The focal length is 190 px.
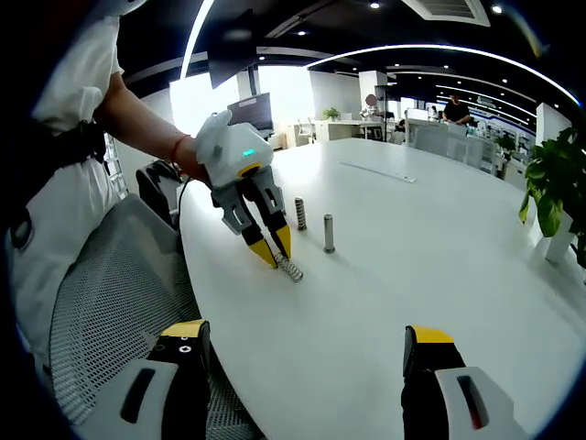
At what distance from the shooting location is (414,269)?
0.774 feet

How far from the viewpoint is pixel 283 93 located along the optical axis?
3938mm

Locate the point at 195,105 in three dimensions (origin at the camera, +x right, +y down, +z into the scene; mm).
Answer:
(-2249, -2724, 2996)

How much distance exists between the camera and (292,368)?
15.3cm

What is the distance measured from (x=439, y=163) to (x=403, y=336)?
84.5 cm

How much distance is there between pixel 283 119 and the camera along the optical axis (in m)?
4.289

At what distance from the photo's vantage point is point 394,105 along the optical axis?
4130 mm

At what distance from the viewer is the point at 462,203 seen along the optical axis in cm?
36.9

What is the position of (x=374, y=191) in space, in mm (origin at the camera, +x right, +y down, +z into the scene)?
(183, -108, 453)

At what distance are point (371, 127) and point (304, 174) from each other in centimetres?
413.1

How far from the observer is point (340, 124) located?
3.600 meters

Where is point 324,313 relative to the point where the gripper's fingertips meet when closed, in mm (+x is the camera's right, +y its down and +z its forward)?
(21, 25, 77)

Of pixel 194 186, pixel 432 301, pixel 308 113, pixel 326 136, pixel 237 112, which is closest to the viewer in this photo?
pixel 432 301

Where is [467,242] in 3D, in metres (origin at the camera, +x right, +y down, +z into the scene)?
(0.300, 0.014, 0.258)

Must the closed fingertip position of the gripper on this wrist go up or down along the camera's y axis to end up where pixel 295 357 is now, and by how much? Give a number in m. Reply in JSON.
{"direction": "down", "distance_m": 0.058}

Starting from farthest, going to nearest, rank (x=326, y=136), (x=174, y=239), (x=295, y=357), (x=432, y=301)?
1. (x=326, y=136)
2. (x=174, y=239)
3. (x=432, y=301)
4. (x=295, y=357)

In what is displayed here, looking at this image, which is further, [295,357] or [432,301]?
[432,301]

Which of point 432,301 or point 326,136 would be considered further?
point 326,136

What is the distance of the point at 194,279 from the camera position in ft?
0.863

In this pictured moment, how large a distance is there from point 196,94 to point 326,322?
4.652m

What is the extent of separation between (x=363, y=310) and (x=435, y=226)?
237 mm

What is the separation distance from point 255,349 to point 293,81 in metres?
5.520

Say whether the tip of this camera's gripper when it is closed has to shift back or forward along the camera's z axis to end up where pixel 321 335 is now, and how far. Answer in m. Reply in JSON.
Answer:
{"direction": "forward", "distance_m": 0.055}

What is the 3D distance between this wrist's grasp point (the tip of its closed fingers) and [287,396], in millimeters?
85

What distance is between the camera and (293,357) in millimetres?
162

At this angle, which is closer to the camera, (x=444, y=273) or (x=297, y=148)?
(x=444, y=273)

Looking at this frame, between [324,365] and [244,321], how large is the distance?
0.338ft
